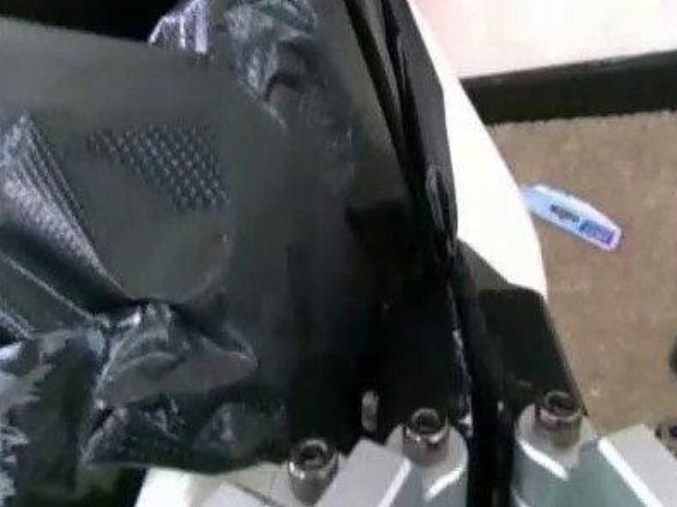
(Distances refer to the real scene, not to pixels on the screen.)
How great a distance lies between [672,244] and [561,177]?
114mm

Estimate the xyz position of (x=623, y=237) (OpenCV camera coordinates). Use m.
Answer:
(0.247, -0.011, 0.462)

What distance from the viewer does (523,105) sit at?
1.797ft

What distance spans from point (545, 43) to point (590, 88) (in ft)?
0.177

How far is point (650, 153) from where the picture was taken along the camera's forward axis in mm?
473

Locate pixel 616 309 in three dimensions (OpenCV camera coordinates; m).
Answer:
(0.230, 0.034, 0.441)

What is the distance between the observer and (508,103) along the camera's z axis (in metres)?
0.555

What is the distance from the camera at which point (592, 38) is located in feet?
1.537

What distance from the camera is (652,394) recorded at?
1.295 feet

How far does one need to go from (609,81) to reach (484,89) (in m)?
0.122

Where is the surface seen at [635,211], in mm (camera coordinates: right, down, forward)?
(258, -28, 463)

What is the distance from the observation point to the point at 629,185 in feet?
1.554

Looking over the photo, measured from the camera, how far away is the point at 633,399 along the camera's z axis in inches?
15.76

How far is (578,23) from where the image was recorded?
463 mm

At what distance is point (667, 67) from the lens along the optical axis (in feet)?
1.484
